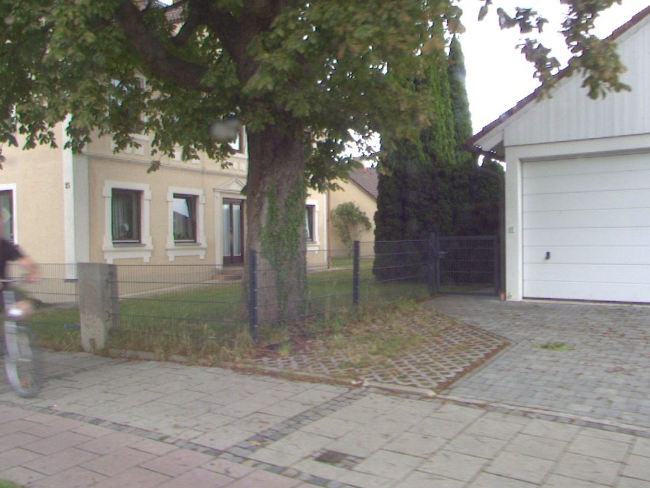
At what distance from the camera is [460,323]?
7781mm

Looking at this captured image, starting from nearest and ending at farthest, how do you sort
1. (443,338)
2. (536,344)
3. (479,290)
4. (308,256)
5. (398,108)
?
1. (398,108)
2. (536,344)
3. (443,338)
4. (308,256)
5. (479,290)

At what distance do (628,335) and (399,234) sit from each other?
25.9ft

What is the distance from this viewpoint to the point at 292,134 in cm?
775

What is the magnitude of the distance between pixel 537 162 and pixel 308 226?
4050mm

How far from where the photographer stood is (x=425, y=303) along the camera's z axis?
31.5 ft

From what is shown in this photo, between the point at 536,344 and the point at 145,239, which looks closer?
the point at 536,344

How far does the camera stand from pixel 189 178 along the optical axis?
55.4ft

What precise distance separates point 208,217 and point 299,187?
33.4 feet

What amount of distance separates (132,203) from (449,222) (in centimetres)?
855

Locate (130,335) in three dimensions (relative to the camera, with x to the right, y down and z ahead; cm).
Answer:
(-243, 110, 742)

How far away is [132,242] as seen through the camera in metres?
15.4

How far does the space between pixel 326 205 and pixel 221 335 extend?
16293 mm

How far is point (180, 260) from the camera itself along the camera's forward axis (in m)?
16.7

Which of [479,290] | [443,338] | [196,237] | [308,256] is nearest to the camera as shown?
[443,338]

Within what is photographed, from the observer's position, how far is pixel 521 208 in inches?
370

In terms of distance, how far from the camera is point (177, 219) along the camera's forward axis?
56.9ft

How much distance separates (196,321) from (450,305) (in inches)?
158

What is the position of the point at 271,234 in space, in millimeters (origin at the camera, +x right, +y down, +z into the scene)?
(-713, -117, 7762)

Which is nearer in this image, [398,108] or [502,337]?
[398,108]

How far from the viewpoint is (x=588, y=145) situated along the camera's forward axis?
28.4 ft

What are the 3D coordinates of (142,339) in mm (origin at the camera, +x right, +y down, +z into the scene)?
(-2242, 1133, 7261)

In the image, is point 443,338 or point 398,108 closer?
point 398,108
